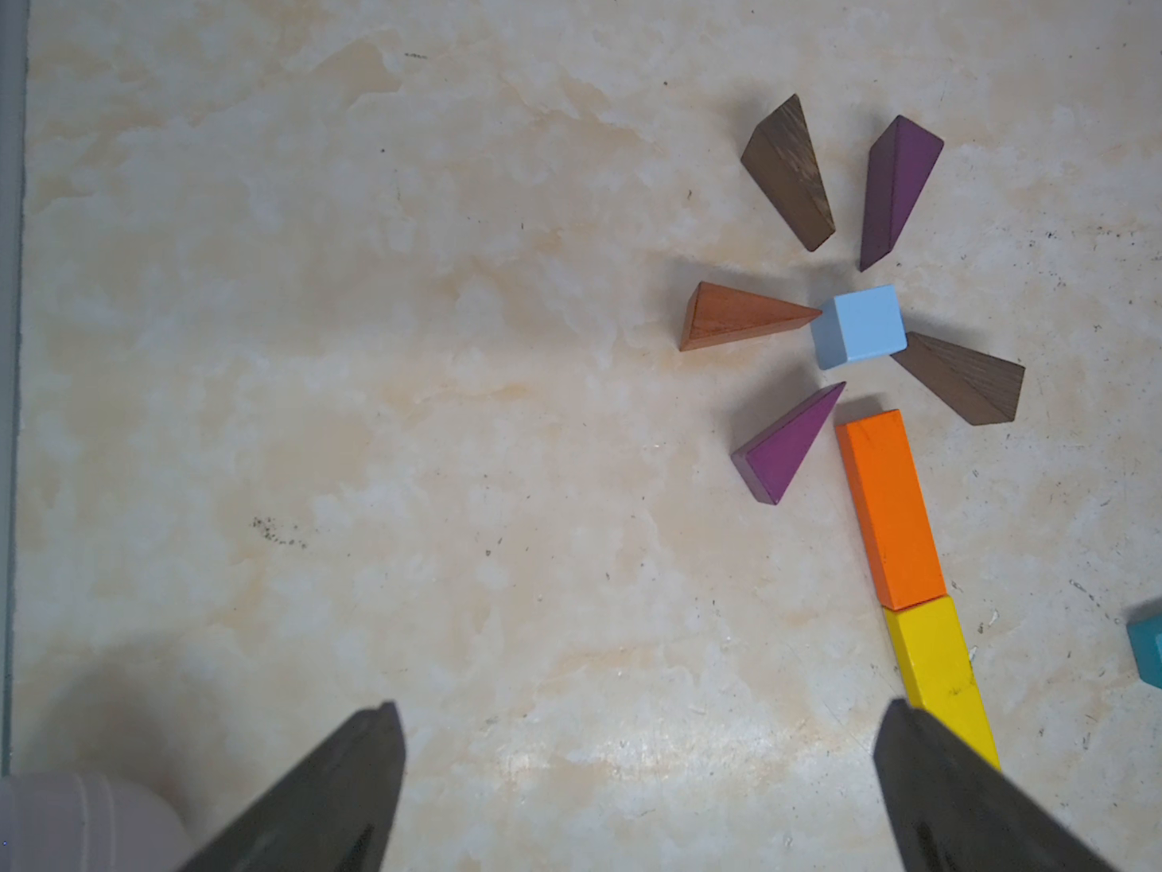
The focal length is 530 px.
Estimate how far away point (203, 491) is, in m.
0.249
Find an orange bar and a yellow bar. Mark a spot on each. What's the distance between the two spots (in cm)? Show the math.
Orange bar: pixel (874, 442), depth: about 26.1 cm
Yellow bar: pixel (922, 628), depth: about 25.9 cm
Difference in the image plane: about 8.6 cm
Depth difference = 26.1 - 25.9 = 0.2 cm
Distance = sqrt(difference in the image plane^2 + depth difference^2) = sqrt(8.6^2 + 0.2^2) = 8.6 cm
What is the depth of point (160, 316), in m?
0.251
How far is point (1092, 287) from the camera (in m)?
0.287
